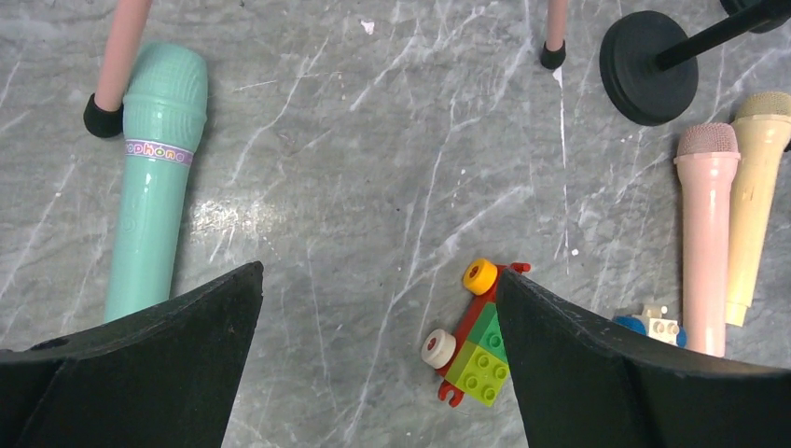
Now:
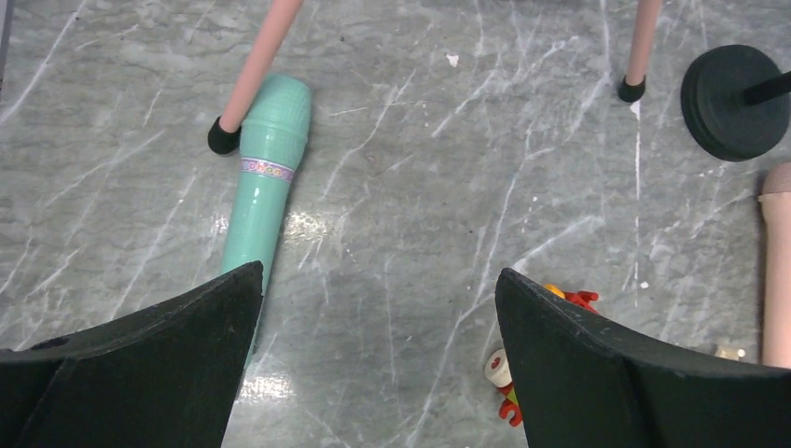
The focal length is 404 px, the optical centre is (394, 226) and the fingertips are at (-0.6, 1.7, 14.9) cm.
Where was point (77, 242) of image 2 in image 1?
out of view
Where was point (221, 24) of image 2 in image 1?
out of view
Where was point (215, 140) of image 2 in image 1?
[92, 121]
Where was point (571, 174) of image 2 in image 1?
[498, 144]
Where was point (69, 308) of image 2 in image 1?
out of view
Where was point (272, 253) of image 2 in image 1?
[175, 248]
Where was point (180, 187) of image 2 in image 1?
[56, 178]
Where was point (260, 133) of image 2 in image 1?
[146, 110]
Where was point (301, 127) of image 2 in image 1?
[196, 102]
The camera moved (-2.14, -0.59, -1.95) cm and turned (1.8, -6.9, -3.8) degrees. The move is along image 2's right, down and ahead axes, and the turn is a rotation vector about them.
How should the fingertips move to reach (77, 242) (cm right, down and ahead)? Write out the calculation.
In image 1: out of view, so can't triangulate
Estimated depth: about 28.0 cm
Right of the camera: about -22.3 cm
Down from the camera: about 1.1 cm
From the fingertips = (right, down, depth) - fingertips = (-22.3, 1.1, 28.0) - (-0.6, 1.7, 14.9) = (-21.7, -0.6, 13.1) cm
Would closing now pinch that exact spot? no
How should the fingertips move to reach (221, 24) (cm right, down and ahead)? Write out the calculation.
In image 1: out of view, so can't triangulate
Estimated depth: about 30.8 cm
Right of the camera: about -13.3 cm
Down from the camera: about -15.6 cm
From the fingertips = (right, down, depth) - fingertips = (-13.3, -15.6, 30.8) - (-0.6, 1.7, 14.9) = (-12.7, -17.3, 15.9) cm
Would closing now pinch that exact spot? no
